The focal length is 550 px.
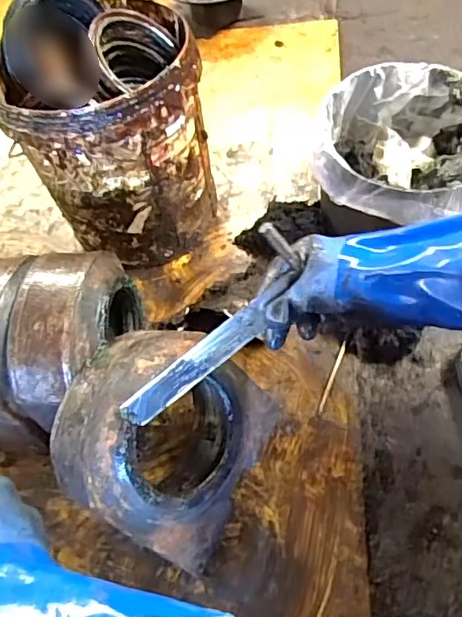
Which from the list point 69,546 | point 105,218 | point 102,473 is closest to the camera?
point 102,473

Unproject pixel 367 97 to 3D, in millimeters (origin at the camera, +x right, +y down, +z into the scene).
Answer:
(244, -379, 952)

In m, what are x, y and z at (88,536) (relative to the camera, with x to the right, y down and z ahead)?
(-0.187, 0.299, 0.742)

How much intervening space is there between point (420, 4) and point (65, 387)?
1432 millimetres

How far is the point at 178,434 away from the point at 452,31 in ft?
4.052

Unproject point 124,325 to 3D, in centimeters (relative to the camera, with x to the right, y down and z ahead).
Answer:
(-15.5, 2.5, 80.2)

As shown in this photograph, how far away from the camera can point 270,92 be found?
1.219 m

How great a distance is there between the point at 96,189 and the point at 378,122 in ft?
1.680

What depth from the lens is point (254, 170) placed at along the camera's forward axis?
1093mm

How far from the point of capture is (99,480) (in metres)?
0.568

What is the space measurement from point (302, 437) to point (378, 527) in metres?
0.149

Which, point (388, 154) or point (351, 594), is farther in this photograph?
point (388, 154)

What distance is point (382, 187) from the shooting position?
789mm

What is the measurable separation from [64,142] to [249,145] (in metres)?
0.507

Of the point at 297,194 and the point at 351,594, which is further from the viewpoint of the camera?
the point at 297,194

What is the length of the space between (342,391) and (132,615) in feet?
2.038

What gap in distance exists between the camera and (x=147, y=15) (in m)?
0.849

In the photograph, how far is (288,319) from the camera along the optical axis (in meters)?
0.509

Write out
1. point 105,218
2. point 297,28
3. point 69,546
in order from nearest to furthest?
point 69,546 → point 105,218 → point 297,28

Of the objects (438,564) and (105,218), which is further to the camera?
(105,218)

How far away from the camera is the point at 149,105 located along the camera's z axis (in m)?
0.714

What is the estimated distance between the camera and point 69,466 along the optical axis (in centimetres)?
58.9

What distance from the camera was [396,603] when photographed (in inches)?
25.66
